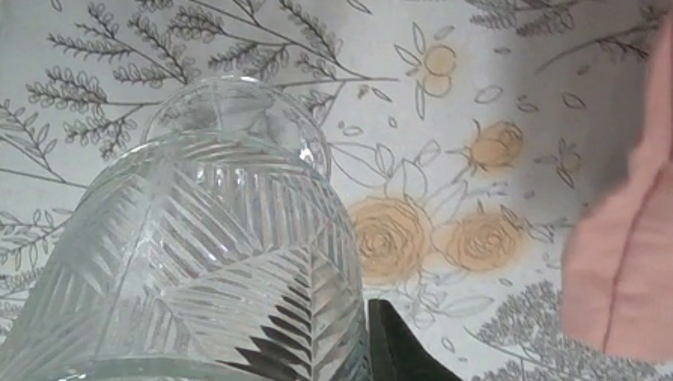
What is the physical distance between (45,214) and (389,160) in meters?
0.125

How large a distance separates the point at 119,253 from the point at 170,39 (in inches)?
4.71

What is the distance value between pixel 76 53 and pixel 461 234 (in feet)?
0.490

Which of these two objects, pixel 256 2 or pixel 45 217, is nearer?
pixel 256 2

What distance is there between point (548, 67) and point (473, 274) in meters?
0.085

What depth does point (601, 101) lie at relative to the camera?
228 mm

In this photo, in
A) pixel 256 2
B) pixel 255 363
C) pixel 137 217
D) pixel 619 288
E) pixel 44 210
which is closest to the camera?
pixel 255 363

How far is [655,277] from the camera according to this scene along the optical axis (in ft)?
0.593

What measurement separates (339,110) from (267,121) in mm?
31

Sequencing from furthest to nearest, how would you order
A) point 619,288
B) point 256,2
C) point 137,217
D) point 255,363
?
point 256,2
point 619,288
point 137,217
point 255,363

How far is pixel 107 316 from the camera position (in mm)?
94

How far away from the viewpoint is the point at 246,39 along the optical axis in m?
0.212

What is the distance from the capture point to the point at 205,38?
21.1 centimetres

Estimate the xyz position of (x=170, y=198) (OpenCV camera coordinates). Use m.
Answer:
(-0.031, 0.002, 0.122)

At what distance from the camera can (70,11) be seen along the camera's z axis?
205mm

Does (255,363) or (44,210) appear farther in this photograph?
(44,210)

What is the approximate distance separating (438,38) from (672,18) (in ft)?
0.311

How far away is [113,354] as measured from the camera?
0.285ft

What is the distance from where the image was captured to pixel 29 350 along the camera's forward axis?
0.094 meters

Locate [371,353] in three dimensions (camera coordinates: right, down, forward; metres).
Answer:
(0.006, 0.029, 0.115)

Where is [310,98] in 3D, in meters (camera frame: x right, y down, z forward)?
(-0.009, -0.031, 0.222)

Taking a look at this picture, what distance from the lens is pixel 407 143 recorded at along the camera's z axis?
23.1 centimetres

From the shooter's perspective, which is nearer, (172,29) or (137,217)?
(137,217)
